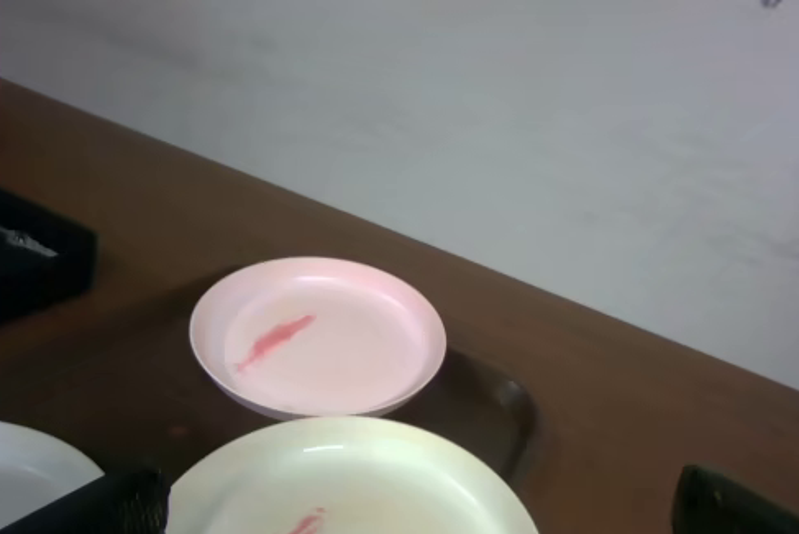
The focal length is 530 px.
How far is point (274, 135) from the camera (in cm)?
71.6
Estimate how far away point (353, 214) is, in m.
0.70
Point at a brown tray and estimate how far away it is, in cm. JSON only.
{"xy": [114, 388], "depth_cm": 33.4}
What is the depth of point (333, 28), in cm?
63.2
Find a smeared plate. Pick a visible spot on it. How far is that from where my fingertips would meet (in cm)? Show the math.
Where the fingertips would meet: pixel (415, 489), depth ≈ 9.5 cm
Smeared plate: pixel (317, 336), depth ≈ 42.7 cm
Ahead = object depth - fingertip depth = 42.7 - 9.5 = 33.2 cm
Right of the fingertips ≈ -7.9 cm
Down from the fingertips ≈ -0.1 cm
Straight-line distance = √(ahead² + right² + down²) = √(33.2² + (-7.9)² + (-0.1)²) = 34.1 cm
